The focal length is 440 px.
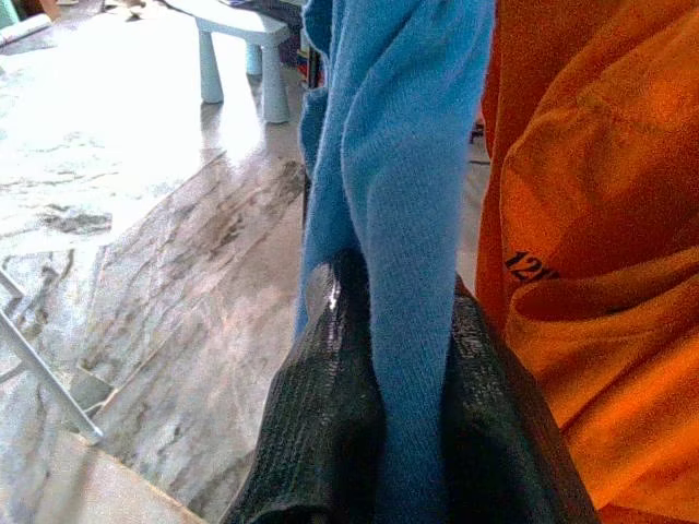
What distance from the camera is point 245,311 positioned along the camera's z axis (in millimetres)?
935

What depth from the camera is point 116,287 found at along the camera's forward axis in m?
0.96

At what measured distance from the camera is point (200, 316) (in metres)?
0.93

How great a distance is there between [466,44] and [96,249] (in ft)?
3.73

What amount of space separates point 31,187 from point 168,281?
524 mm

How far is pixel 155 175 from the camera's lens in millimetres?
1203

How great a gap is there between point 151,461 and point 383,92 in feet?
2.76

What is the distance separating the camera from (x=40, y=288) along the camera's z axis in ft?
3.14

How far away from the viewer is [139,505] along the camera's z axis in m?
0.70

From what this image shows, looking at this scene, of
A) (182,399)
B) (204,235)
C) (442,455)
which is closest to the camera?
(442,455)

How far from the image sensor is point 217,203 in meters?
1.14

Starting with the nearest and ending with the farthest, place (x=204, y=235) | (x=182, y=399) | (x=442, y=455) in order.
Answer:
(x=442, y=455), (x=182, y=399), (x=204, y=235)

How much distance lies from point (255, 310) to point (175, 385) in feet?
0.69

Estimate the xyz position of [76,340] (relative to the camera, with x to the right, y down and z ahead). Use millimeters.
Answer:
(-542, 164, 883)

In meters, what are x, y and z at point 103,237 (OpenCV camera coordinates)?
(-0.585, -0.049, 1.055)

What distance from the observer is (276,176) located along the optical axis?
1.21 meters

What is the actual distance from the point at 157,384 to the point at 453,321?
879 mm

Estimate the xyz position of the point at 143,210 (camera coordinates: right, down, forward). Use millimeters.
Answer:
(-517, -121, 1117)

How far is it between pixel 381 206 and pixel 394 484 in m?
0.04

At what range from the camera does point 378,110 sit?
67 mm

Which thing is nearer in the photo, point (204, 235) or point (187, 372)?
point (187, 372)

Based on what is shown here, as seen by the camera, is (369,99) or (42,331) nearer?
(369,99)

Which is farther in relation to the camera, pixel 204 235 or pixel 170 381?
pixel 204 235
